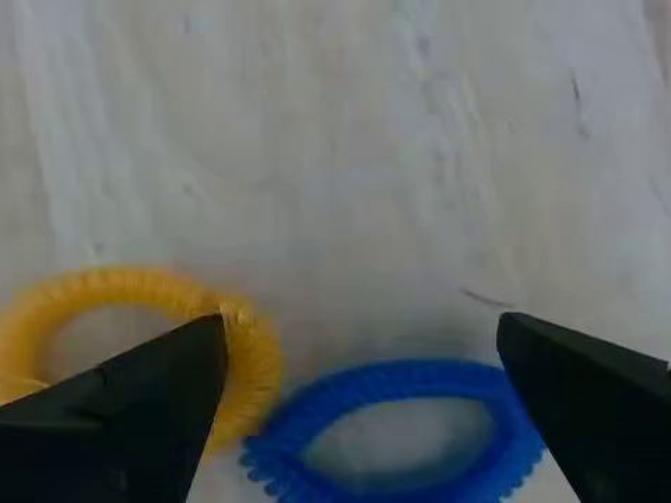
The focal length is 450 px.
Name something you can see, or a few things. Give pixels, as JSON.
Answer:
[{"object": "yellow-orange ring", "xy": [95, 315]}, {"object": "blue ring", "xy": [394, 428]}]

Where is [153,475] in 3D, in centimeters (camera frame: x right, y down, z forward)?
(-2.7, 3.3, 6.4)

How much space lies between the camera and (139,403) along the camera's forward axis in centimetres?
6.4

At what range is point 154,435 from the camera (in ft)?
0.21

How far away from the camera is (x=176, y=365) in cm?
7.4

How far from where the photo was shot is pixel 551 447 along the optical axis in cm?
8.0

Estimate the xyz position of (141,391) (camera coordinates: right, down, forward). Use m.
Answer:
(-0.029, 0.021, 0.066)

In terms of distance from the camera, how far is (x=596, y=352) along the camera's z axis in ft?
0.25

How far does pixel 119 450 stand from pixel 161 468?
0.01 metres

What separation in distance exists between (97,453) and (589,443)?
0.07 m

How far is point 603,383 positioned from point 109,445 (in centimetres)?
7.0

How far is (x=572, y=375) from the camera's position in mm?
74

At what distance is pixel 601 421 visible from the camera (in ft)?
0.22

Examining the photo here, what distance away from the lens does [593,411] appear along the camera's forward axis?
68mm
